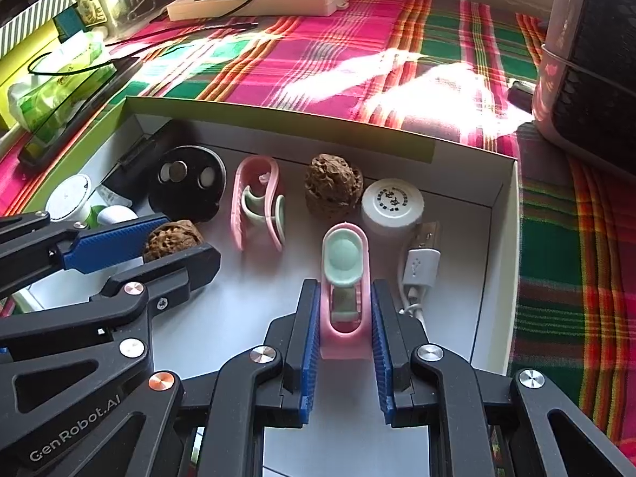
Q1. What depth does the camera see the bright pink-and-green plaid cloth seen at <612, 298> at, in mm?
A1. 121

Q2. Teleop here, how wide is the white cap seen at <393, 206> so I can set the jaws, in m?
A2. 0.026

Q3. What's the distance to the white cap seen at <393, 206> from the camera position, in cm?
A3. 13.8

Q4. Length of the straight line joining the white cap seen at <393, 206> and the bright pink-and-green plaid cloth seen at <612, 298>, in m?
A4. 0.125

